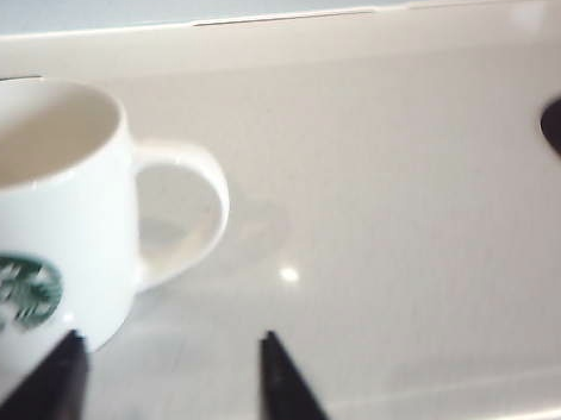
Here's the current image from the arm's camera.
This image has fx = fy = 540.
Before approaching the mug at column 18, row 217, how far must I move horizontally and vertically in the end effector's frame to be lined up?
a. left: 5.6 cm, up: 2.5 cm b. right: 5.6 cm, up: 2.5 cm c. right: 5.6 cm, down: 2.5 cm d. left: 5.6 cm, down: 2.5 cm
d

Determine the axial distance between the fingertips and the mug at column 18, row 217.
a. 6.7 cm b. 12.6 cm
a

